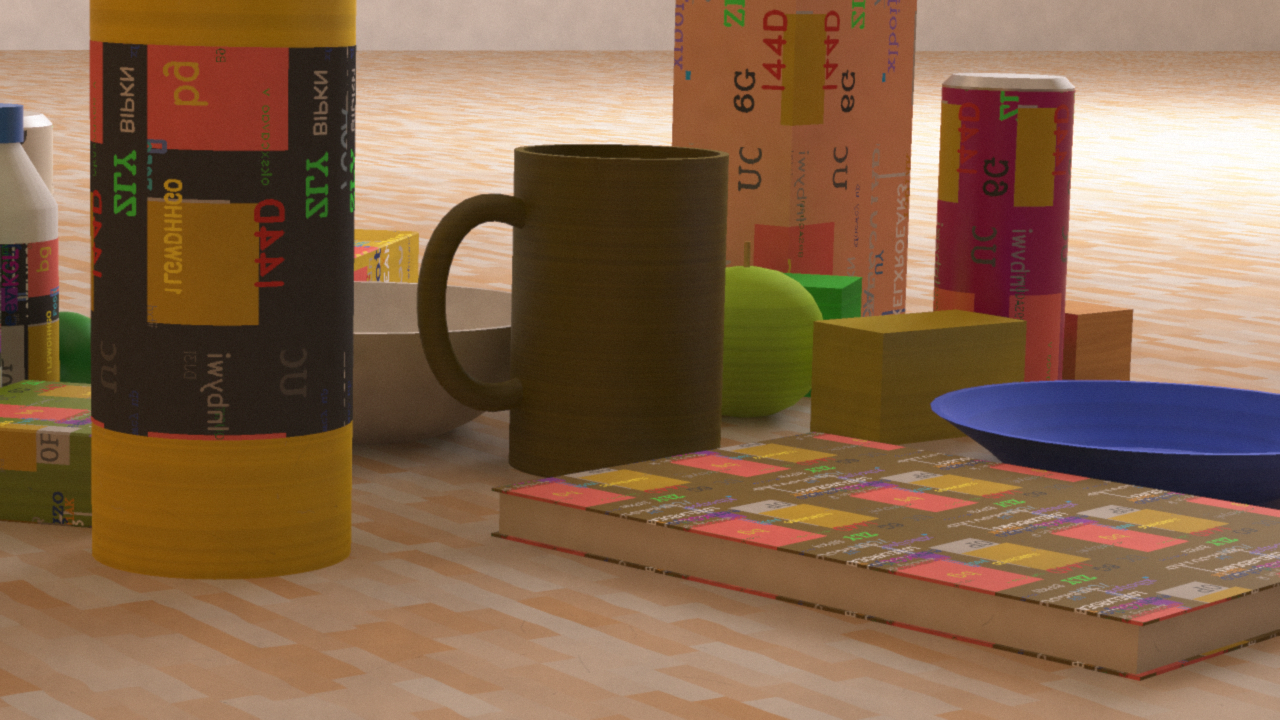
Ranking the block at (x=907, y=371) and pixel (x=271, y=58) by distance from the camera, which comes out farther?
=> block at (x=907, y=371)
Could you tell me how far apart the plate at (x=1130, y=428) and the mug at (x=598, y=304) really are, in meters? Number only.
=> 0.220
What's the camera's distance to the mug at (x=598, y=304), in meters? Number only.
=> 0.930
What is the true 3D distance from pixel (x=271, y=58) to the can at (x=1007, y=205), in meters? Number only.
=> 0.408
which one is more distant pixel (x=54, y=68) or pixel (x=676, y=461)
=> pixel (x=54, y=68)
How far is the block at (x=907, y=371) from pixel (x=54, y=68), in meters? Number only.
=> 3.135
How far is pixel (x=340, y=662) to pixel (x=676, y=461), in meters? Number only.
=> 0.227
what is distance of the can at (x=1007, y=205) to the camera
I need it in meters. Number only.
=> 1.089
